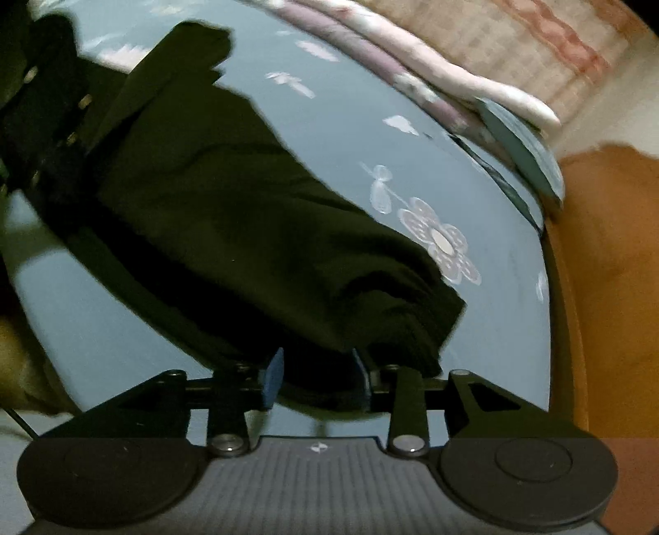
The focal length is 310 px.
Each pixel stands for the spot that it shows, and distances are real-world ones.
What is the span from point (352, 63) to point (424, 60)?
0.819ft

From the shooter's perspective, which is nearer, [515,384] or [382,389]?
[382,389]

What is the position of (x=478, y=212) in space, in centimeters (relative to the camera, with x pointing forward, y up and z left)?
(58.0, 15.1, -33.8)

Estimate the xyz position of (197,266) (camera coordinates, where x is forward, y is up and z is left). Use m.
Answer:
(0.193, 0.012, 0.082)

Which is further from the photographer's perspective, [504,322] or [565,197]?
[565,197]

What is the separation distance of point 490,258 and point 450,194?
15.2 cm

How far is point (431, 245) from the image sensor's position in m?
0.402

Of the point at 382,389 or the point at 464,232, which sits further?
the point at 464,232

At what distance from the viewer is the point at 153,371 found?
0.170m

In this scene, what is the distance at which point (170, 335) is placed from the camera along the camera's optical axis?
0.613ft

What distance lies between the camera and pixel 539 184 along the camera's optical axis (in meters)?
0.786

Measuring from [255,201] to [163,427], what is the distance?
0.697 feet

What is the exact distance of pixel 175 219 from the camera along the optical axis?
0.694ft

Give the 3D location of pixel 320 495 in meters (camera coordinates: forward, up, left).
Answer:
(0.042, -0.035, 0.000)

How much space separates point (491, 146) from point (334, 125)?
69.8 cm

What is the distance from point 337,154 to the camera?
0.413 metres

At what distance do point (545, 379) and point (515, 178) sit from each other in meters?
0.726

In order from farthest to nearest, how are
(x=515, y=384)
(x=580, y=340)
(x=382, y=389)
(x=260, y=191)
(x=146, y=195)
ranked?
(x=580, y=340)
(x=515, y=384)
(x=260, y=191)
(x=146, y=195)
(x=382, y=389)

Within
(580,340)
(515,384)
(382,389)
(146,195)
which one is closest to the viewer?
(382,389)

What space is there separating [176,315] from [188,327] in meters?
0.012

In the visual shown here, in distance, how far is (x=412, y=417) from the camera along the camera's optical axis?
6.7cm

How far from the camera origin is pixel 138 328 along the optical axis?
178 mm

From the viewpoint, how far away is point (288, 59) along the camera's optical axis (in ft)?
1.884
